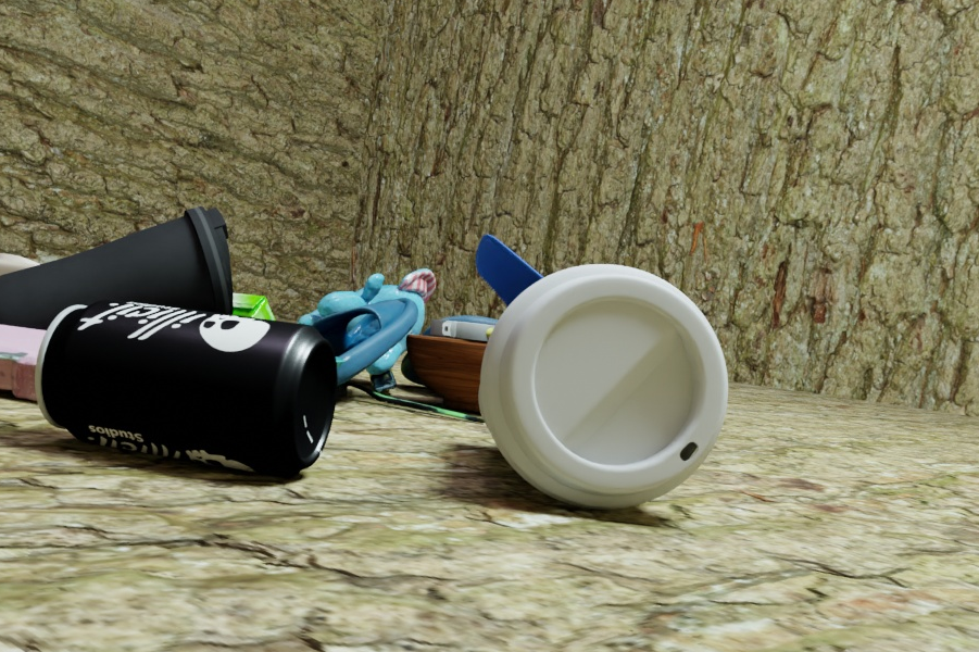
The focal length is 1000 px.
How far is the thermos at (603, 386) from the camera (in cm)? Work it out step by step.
Edges: (479, 384), (729, 384)
True span parallel to the image plane ≈ 15.5 cm
Span in pixels = 729 − 479 = 250 px
Depth = focal length × true span / span in pixels = 1000 × 15.5 / 250 = 62.0 cm
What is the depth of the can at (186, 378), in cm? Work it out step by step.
Edges: (38, 361), (334, 409)
True span parallel to the image plane ≈ 16.1 cm
Span in pixels = √((334 − 38)² + (409 − 361)²) = 300 px
Depth = focal length × true span / span in pixels = 1000 × 16.1 / 300 = 53.7 cm
